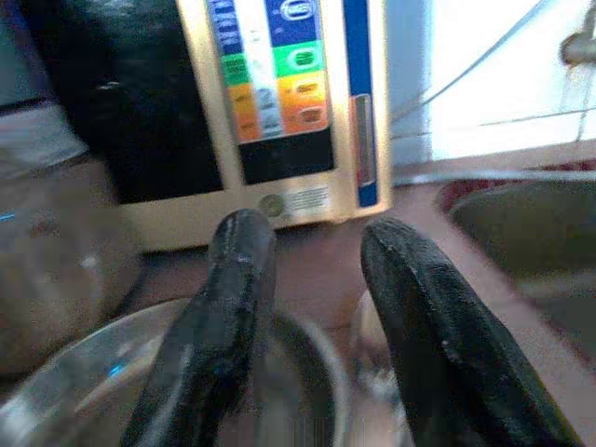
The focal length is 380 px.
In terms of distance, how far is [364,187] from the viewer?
0.305 meters

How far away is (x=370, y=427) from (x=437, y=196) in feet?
0.874

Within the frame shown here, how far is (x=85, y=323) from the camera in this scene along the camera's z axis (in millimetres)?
220

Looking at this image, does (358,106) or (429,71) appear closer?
(358,106)

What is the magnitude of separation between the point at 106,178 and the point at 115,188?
0.83 inches

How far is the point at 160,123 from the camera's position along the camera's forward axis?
26.2cm

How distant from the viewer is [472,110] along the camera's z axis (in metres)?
0.451

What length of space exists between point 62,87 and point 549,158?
486 millimetres

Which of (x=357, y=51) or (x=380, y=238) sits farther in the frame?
(x=357, y=51)

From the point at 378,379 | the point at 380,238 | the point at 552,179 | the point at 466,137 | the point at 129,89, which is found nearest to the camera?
the point at 380,238

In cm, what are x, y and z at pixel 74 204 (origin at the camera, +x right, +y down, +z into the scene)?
(-13.0, -1.2, 21.7)

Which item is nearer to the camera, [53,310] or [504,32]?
[53,310]

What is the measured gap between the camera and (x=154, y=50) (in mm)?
243

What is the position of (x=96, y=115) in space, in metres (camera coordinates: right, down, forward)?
(-0.139, -0.075, 0.257)

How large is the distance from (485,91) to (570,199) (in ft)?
0.504

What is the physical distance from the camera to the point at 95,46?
0.789 feet

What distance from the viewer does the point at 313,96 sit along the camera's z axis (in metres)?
0.267

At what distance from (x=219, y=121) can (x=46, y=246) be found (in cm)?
13.2

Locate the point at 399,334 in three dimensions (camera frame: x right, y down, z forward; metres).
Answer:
(0.020, 0.022, 0.078)

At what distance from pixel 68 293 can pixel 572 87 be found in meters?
0.555

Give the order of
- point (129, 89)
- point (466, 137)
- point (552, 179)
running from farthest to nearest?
point (466, 137)
point (552, 179)
point (129, 89)

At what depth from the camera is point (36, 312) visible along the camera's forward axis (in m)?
0.200

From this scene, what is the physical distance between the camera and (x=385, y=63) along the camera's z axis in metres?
0.270
